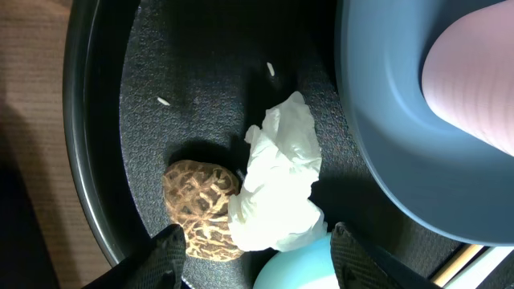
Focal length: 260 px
Prompt: Quick one: fingertip distance to the white tissue located at <275, 219>?
Response: About 1.0 inches.

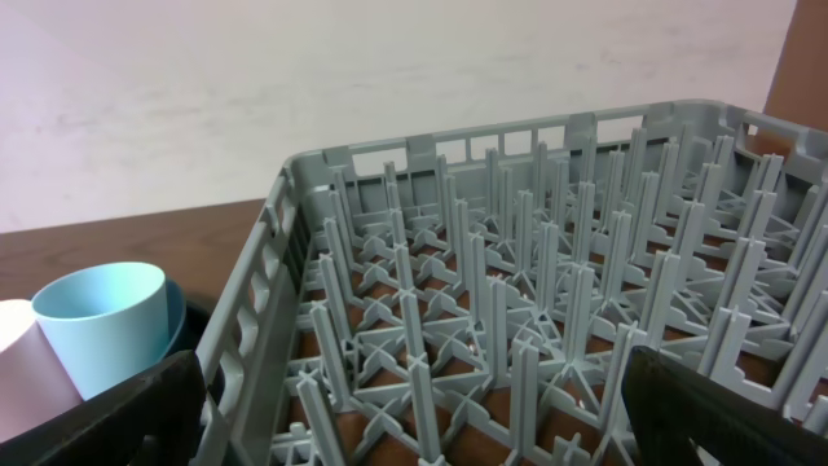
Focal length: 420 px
Prompt: Quick one: fingertip distance to the light blue cup located at <101, 356>?
Response: About 10.5 inches.

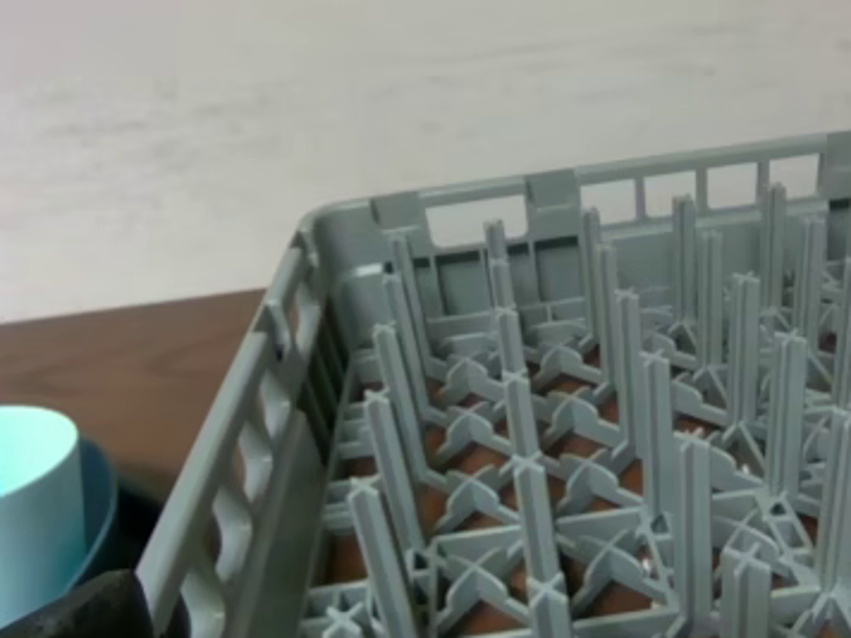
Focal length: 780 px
Prompt: Quick one: fingertip distance to the large grey plastic dishwasher rack located at <845, 381>?
Response: About 12.4 inches.

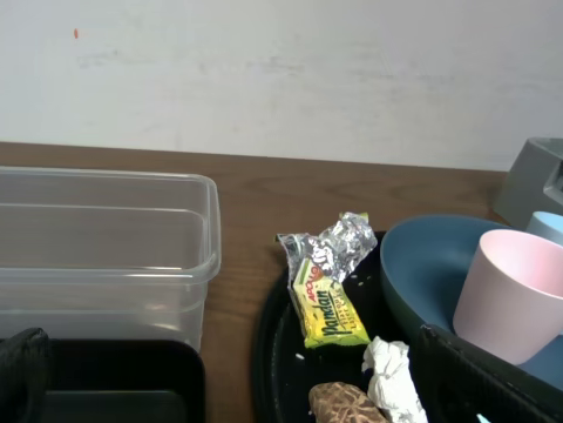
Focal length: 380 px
Prompt: Quick one: fingertip distance to the white tissue located at <392, 393>?
Response: About 7.0 inches.

